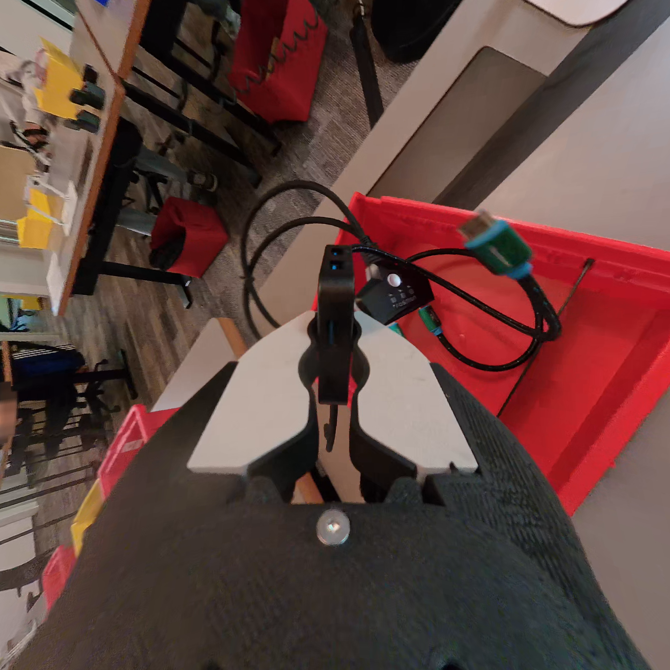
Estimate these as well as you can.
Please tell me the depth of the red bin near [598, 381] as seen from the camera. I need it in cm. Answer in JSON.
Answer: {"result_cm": 25.9}
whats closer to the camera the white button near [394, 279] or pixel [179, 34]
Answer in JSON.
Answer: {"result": "white button near [394, 279]"}
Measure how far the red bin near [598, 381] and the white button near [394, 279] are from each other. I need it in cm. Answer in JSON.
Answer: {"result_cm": 20.9}
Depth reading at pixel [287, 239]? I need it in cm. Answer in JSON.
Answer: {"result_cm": 148.0}
